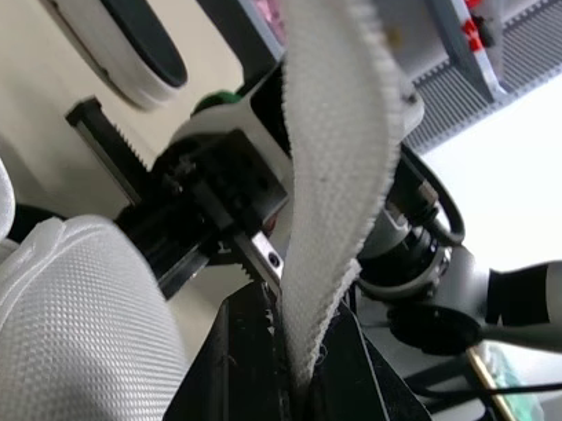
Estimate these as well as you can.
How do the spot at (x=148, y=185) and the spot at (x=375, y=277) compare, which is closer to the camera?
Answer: The spot at (x=148, y=185) sits closer.
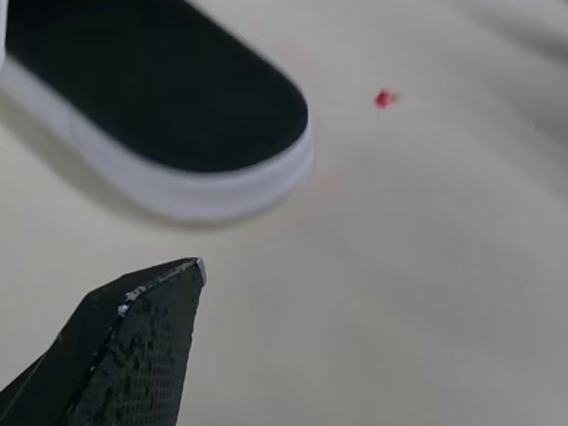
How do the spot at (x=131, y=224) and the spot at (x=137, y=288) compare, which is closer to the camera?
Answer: The spot at (x=137, y=288) sits closer.
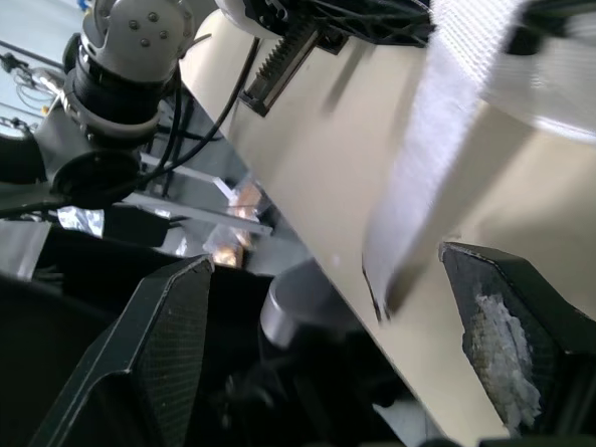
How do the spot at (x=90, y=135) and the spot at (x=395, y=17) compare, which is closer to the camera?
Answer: The spot at (x=395, y=17) sits closer.
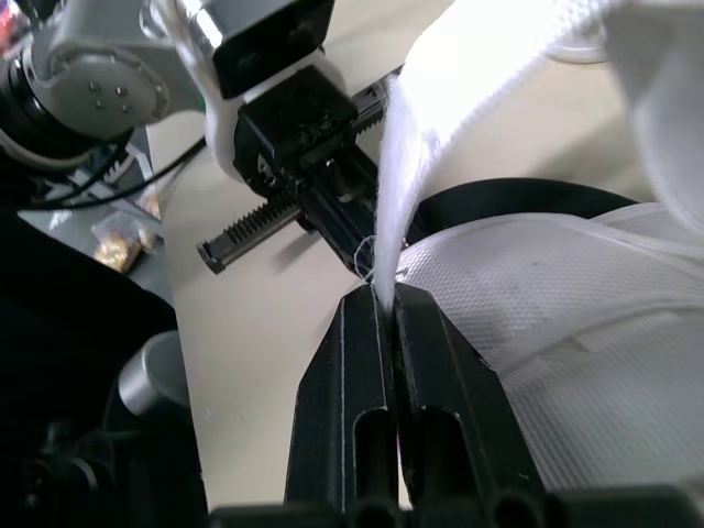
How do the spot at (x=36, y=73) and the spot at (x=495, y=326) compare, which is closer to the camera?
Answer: The spot at (x=495, y=326) sits closer.
